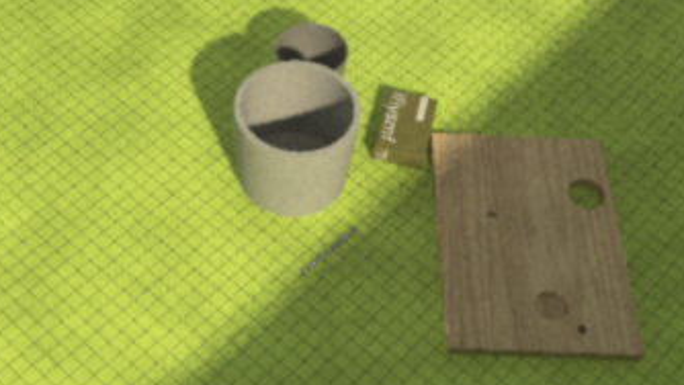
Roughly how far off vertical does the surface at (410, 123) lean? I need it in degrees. 90
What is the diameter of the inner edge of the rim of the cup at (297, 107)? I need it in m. 0.077
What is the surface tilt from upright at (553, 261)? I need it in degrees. 90
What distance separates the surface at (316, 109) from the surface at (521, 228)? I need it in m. 0.170
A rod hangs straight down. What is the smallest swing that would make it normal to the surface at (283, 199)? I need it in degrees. 87
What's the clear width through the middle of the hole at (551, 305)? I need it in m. 0.023
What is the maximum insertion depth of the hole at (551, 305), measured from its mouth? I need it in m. 0.007
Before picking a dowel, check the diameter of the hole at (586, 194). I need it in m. 0.027
